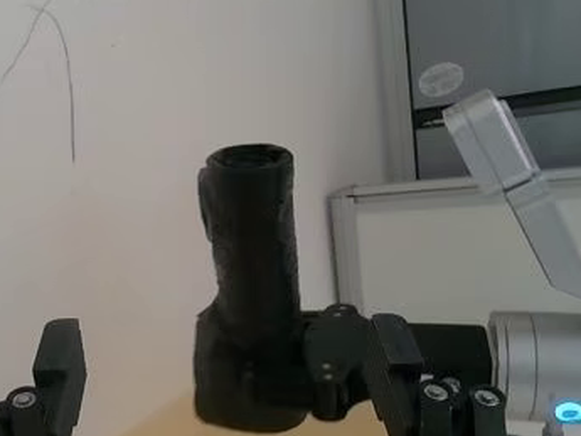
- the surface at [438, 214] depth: 85.3 cm
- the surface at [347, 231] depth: 89.8 cm
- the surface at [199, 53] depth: 62.6 cm
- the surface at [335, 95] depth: 92.7 cm
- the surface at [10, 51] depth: 42.6 cm
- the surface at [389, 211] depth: 87.6 cm
